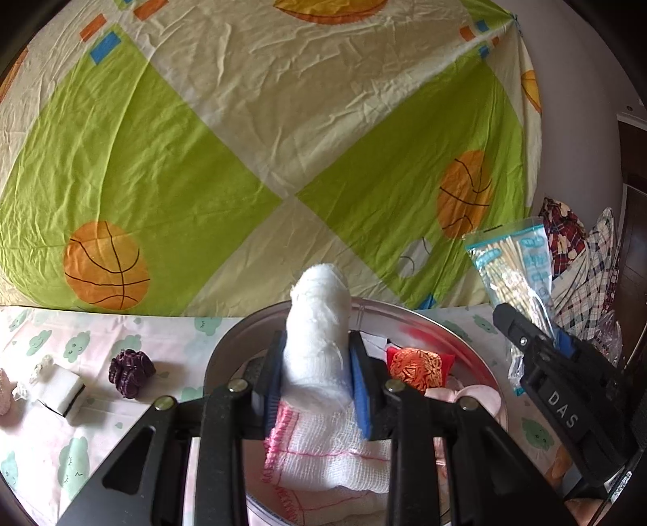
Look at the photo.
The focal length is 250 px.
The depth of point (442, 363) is 9.3 in.
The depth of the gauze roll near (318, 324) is 4.3 in.
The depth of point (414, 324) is 11.5 in.
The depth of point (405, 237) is 14.3 in.
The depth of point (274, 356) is 3.9 in.
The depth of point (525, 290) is 4.8 in.
